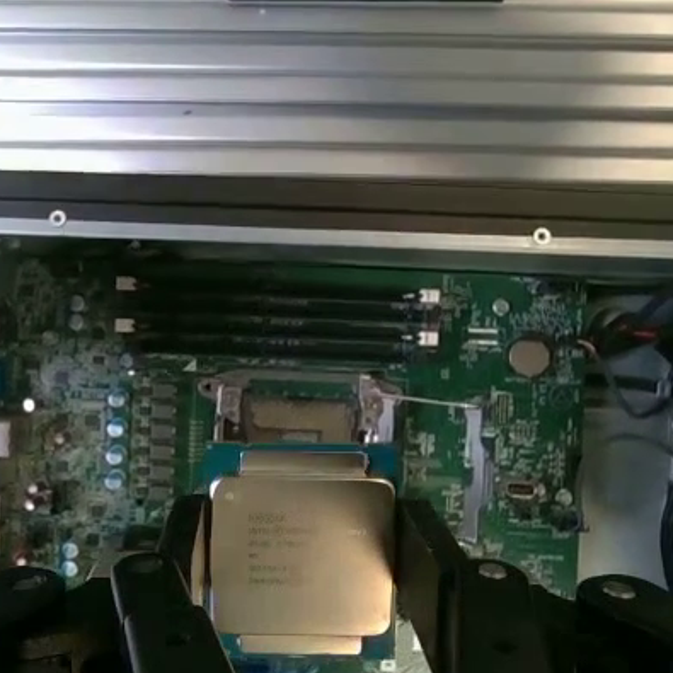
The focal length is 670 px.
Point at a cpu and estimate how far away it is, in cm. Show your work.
Position in the image: (302, 566)
Endpoints: (299, 655), (301, 449)
Apparent size = √((301 - 299)² + (655 - 449)²) = 206 px
True size ≈ 4.1 cm
Depth = focal length × true size / apparent size = 670 × 4.1 / 206 = 13.3 cm
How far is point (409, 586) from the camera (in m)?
0.126
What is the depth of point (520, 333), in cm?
33.9
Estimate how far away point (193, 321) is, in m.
0.338
